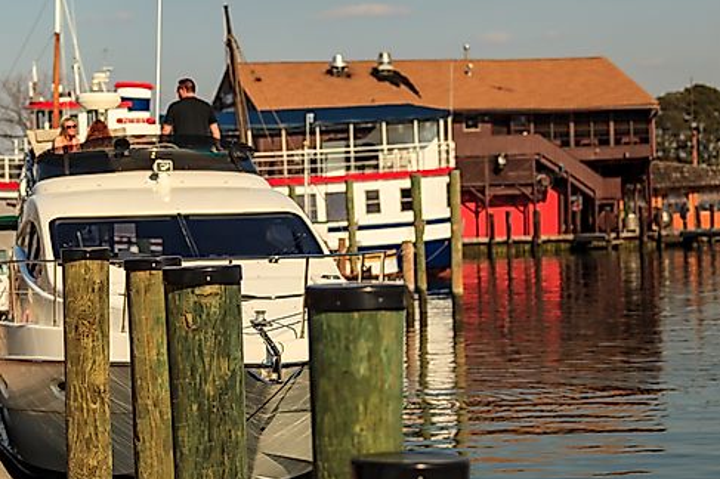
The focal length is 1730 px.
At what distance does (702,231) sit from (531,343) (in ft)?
140

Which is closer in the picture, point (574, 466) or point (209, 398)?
point (209, 398)

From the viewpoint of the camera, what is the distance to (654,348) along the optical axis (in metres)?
31.8

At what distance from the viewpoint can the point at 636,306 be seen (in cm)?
4251

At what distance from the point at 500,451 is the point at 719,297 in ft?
84.7

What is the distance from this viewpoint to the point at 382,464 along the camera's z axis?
5107mm

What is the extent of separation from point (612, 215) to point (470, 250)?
8882 mm

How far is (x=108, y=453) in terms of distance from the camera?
499 inches

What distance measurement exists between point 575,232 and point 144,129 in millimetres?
52634

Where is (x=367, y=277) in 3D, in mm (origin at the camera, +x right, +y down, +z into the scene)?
(89, 457, 21076)

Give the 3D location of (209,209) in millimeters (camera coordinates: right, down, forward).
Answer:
(-1596, -321, 18313)

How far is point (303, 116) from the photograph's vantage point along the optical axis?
74844 mm

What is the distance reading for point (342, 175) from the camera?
166 ft

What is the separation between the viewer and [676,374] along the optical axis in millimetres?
27306

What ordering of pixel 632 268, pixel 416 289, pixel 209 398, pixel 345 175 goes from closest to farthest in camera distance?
pixel 209 398, pixel 416 289, pixel 345 175, pixel 632 268

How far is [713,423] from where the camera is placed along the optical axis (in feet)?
71.4

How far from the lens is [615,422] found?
873 inches

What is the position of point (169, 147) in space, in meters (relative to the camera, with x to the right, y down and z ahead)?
(-2.21, -1.07, 19.97)

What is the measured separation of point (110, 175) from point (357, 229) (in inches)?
1147

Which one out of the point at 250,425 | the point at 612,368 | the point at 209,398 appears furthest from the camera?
the point at 612,368

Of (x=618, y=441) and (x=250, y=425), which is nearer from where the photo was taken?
(x=250, y=425)

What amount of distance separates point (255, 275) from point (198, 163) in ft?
11.0

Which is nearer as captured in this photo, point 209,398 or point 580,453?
point 209,398
